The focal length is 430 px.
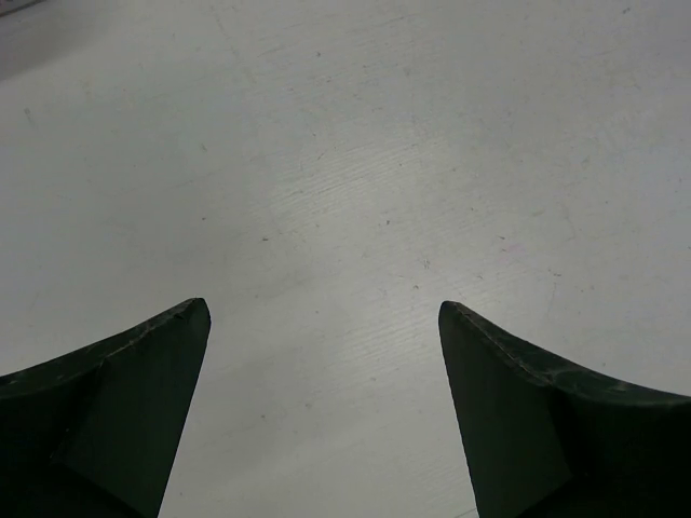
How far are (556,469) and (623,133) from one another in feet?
1.225

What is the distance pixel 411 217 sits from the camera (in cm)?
32.9

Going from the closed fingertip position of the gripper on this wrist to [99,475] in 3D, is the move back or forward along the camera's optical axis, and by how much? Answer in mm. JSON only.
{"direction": "back", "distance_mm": 66}

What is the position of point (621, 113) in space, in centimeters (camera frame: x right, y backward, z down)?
(23.7, -34.9, -12.4)

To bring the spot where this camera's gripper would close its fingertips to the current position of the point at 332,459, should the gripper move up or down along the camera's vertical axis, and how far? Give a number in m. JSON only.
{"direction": "down", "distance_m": 0.135}

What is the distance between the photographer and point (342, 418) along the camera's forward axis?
12.86 inches

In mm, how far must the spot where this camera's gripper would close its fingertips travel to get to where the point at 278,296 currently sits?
173

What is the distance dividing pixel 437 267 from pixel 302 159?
0.133 m

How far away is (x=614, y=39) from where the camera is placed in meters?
0.347

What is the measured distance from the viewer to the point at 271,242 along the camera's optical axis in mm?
317

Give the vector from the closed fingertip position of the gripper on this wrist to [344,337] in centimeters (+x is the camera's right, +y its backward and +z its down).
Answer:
(1.1, -17.5, 4.0)

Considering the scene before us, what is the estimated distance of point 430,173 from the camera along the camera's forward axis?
0.330 meters

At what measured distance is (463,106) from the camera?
0.333 metres

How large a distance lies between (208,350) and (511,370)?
0.264 meters

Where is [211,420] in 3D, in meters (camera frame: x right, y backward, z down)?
(-0.094, -0.315, 0.117)

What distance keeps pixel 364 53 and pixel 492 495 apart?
31.1cm

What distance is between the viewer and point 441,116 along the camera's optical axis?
33.0 cm

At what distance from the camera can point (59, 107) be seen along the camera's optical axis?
299 mm

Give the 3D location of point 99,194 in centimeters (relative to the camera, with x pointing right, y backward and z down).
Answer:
(-17.1, -30.2, -4.9)

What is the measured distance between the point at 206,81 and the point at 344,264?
17.0 cm

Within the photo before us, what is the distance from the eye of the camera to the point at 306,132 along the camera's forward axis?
319 millimetres

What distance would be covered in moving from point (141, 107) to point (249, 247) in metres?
0.128
